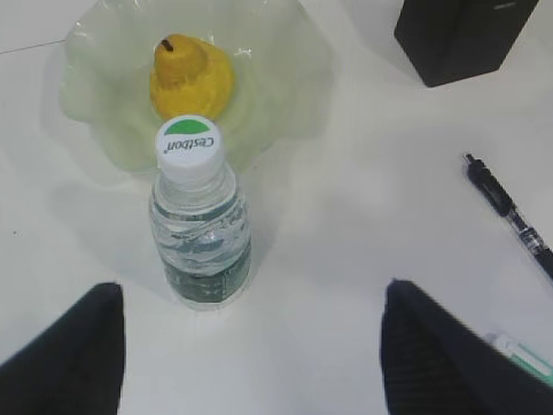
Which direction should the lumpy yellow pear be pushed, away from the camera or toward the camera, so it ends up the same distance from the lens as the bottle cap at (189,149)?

toward the camera

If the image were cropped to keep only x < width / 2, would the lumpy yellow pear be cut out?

no

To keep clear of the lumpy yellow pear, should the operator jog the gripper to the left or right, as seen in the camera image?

right

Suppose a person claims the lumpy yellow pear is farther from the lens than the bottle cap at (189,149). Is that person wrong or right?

right

